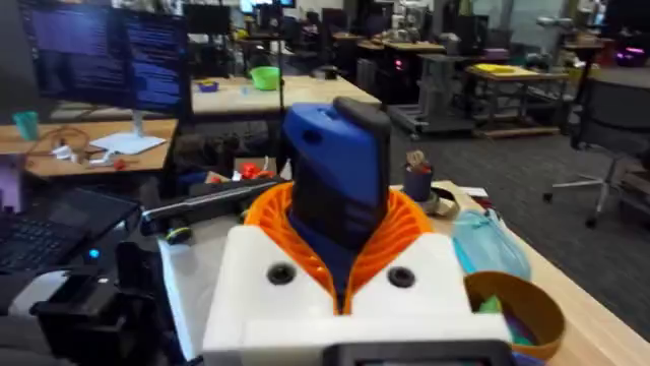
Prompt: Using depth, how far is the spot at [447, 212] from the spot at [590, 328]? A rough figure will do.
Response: about 347 mm

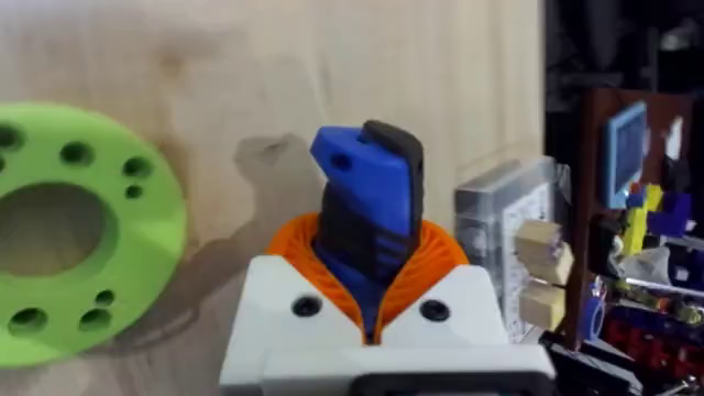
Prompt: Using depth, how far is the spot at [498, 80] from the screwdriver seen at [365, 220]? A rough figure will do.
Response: about 284 mm

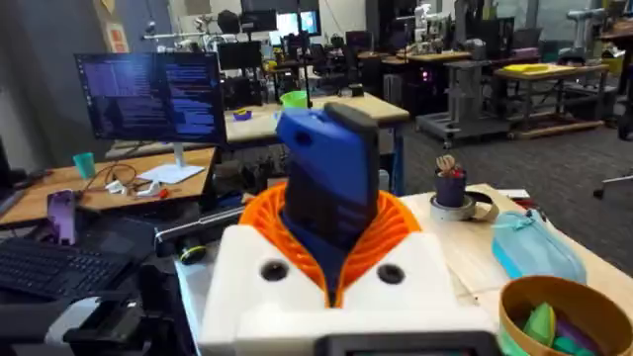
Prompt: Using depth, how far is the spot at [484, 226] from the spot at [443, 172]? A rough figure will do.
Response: about 144 mm

